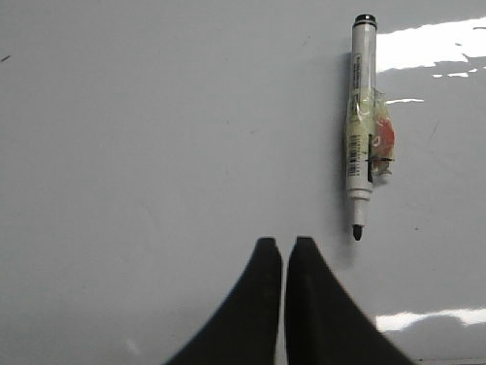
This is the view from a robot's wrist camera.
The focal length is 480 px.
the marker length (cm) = 14
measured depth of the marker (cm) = 28
